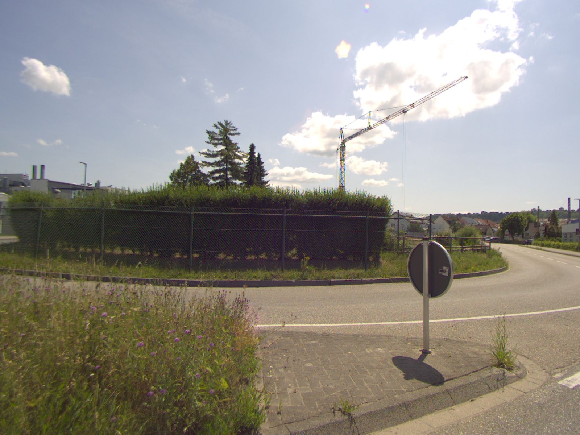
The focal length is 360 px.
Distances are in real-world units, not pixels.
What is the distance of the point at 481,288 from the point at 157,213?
10.5 meters

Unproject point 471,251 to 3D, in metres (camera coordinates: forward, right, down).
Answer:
(19.30, 9.89, 1.79)

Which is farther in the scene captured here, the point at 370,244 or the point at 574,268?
the point at 574,268

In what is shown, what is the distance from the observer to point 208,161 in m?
61.1

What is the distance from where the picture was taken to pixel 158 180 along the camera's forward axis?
12.8m

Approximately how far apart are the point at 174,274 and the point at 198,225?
2733 millimetres

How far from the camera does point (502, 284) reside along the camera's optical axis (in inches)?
402

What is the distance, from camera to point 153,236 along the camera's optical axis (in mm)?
12729

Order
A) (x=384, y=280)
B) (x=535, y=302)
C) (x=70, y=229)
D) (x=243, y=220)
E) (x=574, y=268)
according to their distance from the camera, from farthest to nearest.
(x=574, y=268)
(x=70, y=229)
(x=243, y=220)
(x=384, y=280)
(x=535, y=302)

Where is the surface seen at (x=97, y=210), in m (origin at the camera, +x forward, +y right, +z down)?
(13.34, -7.15, -0.24)

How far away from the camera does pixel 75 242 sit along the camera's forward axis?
13935 millimetres

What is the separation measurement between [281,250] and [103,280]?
4939 mm

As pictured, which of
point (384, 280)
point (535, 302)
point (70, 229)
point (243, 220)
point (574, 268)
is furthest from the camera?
point (574, 268)

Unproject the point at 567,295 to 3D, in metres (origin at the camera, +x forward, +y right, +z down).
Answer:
(8.19, 6.44, 1.74)

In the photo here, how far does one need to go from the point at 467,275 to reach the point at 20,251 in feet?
52.6

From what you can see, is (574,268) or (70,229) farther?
(574,268)

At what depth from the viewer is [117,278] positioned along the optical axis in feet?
32.3

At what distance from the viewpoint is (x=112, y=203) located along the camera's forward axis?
43.1ft

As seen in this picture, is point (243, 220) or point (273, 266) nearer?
point (273, 266)

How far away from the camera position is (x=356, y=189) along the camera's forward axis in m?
13.5

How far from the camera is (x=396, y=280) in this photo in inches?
415

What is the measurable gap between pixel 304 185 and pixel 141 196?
5.82 meters

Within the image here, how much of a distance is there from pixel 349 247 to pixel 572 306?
768cm
